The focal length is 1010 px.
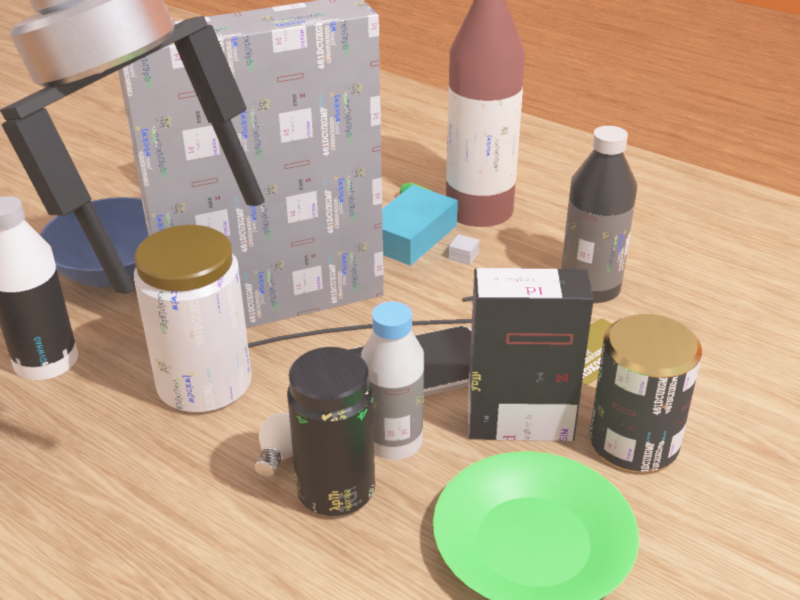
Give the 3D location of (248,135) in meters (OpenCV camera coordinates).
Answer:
(-0.127, -0.138, 0.848)

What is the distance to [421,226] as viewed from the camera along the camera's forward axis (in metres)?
1.04

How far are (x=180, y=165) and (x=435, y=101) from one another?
0.57 m

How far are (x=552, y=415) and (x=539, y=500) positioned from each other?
0.07 meters

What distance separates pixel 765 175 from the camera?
268.7 cm

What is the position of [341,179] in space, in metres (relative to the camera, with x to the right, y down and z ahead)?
(-0.052, -0.108, 0.907)

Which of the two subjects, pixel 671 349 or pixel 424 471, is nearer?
pixel 671 349

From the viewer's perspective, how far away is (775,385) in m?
0.90

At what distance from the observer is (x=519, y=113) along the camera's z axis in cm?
104.5

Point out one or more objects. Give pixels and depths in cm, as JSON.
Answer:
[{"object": "jar", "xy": [332, 430], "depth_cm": 71.7}, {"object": "block", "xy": [464, 249], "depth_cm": 103.8}]

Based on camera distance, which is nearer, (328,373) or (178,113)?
(328,373)

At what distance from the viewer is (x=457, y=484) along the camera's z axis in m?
0.78

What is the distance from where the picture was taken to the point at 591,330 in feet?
3.14

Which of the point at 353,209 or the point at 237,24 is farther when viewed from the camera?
the point at 353,209

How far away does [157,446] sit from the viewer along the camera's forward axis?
840 millimetres

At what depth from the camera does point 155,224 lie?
86.3 cm

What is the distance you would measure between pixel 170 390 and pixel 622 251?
43.8cm

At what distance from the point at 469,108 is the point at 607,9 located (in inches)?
110.85
